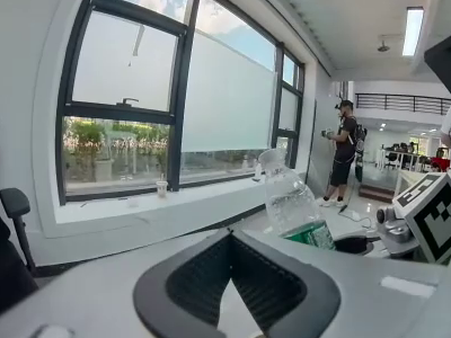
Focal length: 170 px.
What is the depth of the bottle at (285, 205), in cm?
20.0
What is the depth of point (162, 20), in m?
1.199
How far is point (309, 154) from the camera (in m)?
3.139
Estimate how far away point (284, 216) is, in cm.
18.7
